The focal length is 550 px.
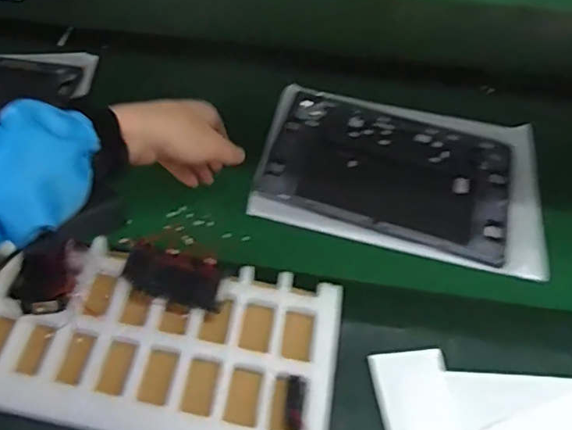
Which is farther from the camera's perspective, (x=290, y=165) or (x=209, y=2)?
(x=209, y=2)

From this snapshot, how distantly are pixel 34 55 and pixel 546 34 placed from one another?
0.935 m

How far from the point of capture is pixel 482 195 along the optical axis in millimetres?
612

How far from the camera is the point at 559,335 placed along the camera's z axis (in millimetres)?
523

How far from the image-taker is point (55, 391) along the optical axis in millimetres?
433

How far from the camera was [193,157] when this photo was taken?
1.501 feet

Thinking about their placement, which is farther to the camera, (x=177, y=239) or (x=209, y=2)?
(x=209, y=2)

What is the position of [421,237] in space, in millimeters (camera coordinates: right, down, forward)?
(129, 17, 560)

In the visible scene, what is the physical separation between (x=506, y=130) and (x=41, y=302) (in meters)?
0.534

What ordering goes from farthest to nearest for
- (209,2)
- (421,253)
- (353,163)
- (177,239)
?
(209,2) > (353,163) > (421,253) > (177,239)

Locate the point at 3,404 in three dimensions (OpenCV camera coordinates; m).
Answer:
(-0.220, 0.143, 0.427)

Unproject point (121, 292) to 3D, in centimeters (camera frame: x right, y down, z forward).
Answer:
(-14.4, 6.4, 47.7)

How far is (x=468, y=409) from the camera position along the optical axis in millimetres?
481

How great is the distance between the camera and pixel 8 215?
0.328m

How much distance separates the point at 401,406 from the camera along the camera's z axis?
1.545ft

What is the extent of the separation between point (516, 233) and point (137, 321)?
0.371 metres

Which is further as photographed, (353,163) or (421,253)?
(353,163)

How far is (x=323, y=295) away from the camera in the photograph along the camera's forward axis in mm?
492

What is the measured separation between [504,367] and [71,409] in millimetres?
352

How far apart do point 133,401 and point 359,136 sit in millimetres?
372

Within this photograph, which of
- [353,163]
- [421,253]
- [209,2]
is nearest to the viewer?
[421,253]

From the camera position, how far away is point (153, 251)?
47.1 centimetres

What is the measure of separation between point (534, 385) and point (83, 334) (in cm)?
37.3
